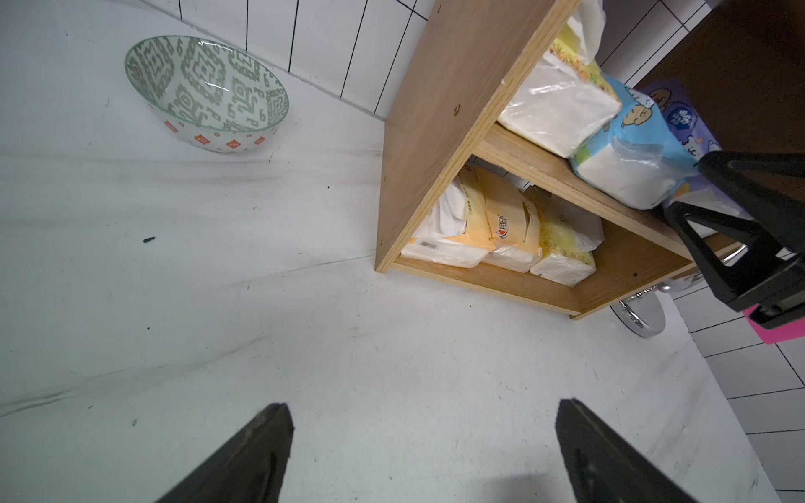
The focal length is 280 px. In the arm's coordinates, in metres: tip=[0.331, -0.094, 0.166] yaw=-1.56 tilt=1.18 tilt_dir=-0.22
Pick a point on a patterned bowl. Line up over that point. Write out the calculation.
Patterned bowl: at (214, 95)
Going straight down, the gripper lands at: (313, 449)
Gap right in the image ≈ -0.167 m
Gap up in the image ≈ 0.278 m
Image right, in the arm's axes = (cos(yaw), sin(yaw)) = (cos(-1.56), sin(-1.56)) = (0.011, -1.000)
Image up, in the arm's axes = (-sin(yaw), cos(yaw)) = (1.000, 0.011)
Move = gap right · image right + gap up · image up = -0.167 · (0.011, -1.000) + 0.278 · (1.000, 0.011) = (0.276, 0.170) m
Goal = tip + move = (0.331, -0.094) + (0.276, 0.170) = (0.607, 0.076) m
Distance to move = √(0.276² + 0.170²) = 0.324 m
Lined up to begin with (within 0.02 m)? 0.324 ≥ 0.02, so no
